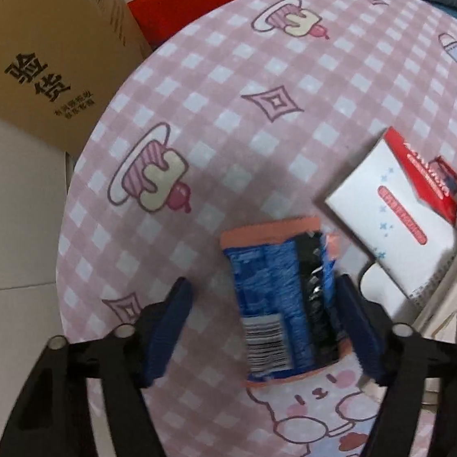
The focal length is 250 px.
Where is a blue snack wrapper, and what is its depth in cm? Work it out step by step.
Pixel: (276, 299)
Endpoints: (240, 315), (333, 297)
Span in pixels = sqrt((333 - 240)^2 + (315 - 297)^2) = 95 px
Real span: about 4.1 cm
Distance = focal length * real span / span in pixels = 250 * 4.1 / 95 = 10.8 cm
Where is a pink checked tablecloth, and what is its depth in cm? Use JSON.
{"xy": [260, 127], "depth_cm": 12.8}
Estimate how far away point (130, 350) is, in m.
0.066
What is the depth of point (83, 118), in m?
0.634
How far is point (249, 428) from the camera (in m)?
0.110
